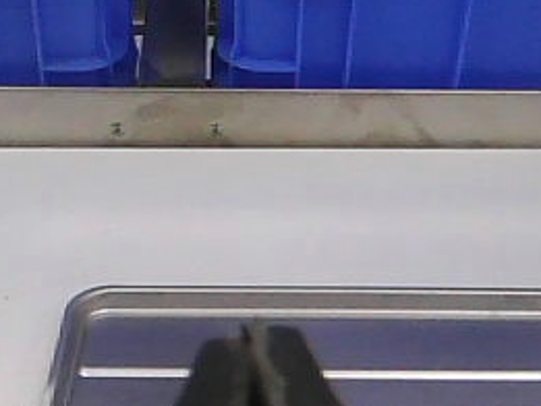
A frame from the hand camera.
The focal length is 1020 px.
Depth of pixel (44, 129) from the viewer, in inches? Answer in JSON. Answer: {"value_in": 23.1}
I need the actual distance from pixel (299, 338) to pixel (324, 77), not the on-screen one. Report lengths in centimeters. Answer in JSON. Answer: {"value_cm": 48.7}
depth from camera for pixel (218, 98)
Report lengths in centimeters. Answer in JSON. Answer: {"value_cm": 58.1}
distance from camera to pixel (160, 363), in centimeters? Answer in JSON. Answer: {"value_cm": 41.6}
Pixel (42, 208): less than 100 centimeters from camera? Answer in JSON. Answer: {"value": true}
